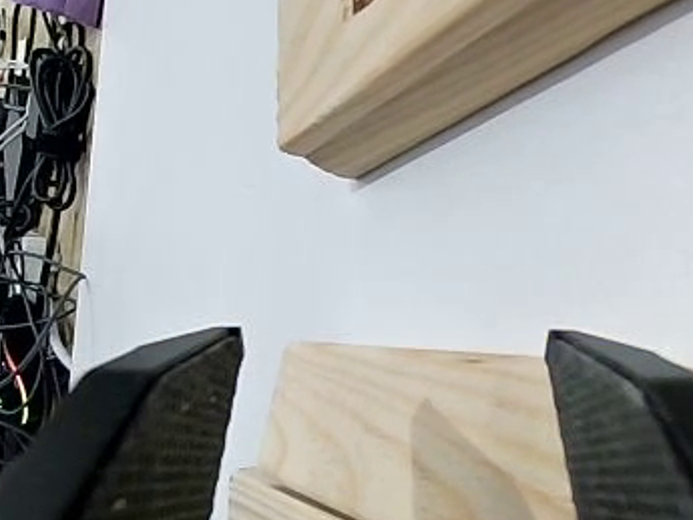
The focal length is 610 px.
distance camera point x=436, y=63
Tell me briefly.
Depth: 0.128 m.
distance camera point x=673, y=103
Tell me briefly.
Depth: 0.108 m.
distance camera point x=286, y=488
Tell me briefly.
Depth: 0.162 m.
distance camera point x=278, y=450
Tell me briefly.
Depth: 0.170 m.
